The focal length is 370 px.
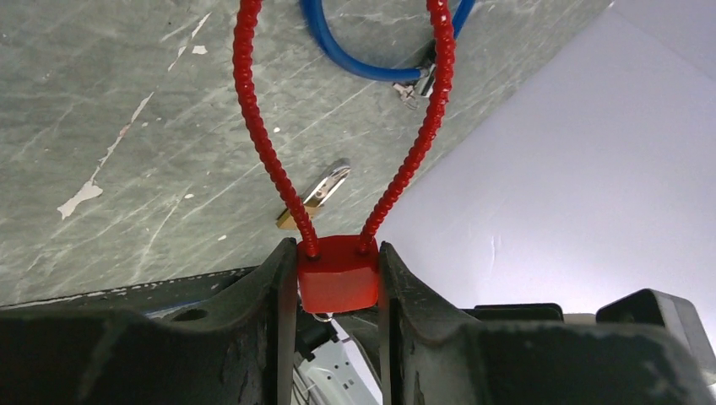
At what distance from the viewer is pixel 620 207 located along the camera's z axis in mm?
667

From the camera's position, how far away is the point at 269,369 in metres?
0.092

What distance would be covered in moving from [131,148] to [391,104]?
0.893 ft

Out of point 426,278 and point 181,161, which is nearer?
point 181,161

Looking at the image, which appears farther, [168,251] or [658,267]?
[658,267]

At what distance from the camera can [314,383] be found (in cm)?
53.0

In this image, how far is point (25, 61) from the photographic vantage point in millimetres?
165

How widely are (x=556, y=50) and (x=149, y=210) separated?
69.9 centimetres

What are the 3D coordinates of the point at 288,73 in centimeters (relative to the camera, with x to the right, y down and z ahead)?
(-5.2, -9.9, 27.6)

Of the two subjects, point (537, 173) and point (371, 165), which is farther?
point (537, 173)

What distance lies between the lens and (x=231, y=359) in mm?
63

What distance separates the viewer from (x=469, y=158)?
2.554 feet

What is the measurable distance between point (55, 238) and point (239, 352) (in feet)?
0.894

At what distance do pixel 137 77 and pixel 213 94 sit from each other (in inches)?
2.00

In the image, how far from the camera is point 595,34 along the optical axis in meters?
0.695

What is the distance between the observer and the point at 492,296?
29.44 inches

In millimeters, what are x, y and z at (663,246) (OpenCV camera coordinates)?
(543, 75, 639)
